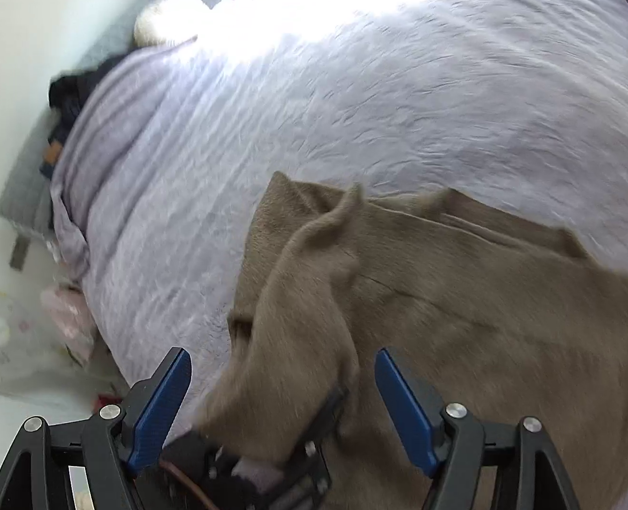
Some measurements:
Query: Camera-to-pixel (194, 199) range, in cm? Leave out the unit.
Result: 50
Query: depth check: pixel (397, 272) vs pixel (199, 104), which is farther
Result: pixel (199, 104)
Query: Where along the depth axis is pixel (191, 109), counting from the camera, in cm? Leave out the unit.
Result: 73
